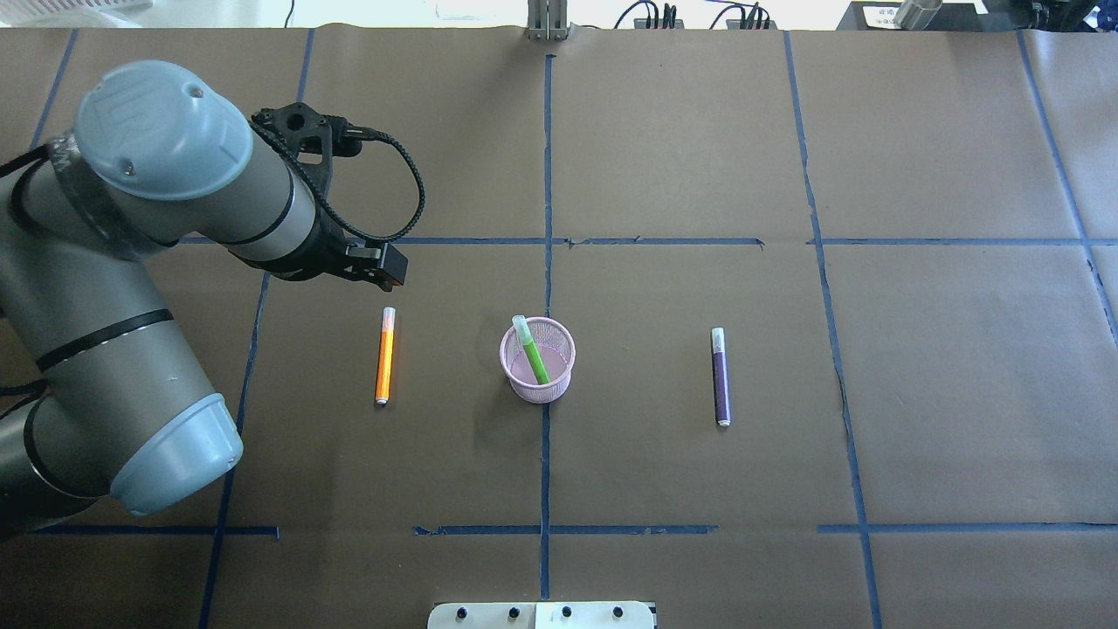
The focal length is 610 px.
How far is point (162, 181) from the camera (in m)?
0.330
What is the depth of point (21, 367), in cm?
82.0
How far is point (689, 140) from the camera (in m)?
0.966
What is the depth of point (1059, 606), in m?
0.734
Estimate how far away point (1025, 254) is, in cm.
89.7
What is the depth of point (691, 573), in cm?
73.9
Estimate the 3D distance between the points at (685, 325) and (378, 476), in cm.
45.5
